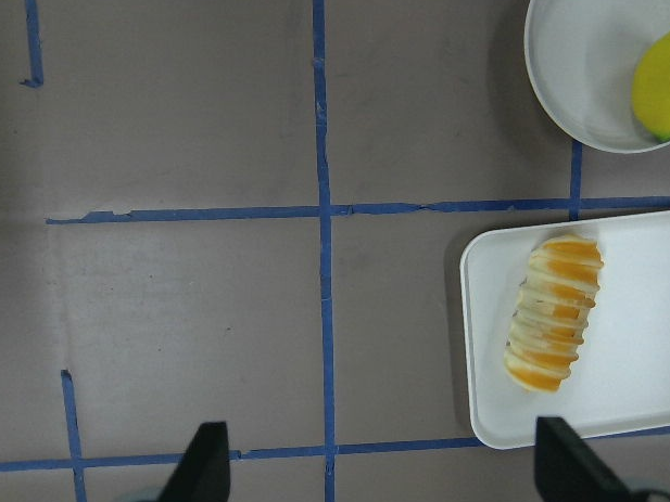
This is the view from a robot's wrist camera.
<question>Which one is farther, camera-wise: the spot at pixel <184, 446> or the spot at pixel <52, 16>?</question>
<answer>spot at pixel <184, 446></answer>
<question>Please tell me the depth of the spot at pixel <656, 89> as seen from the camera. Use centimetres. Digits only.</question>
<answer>41.3</answer>
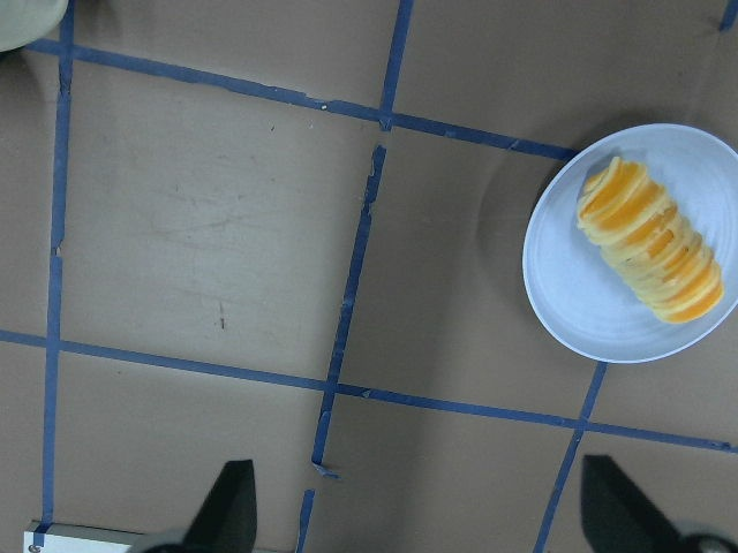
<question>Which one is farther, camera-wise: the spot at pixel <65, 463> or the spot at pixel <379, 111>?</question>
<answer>spot at pixel <65, 463></answer>
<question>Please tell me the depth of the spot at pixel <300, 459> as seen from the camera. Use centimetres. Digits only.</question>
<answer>50.7</answer>
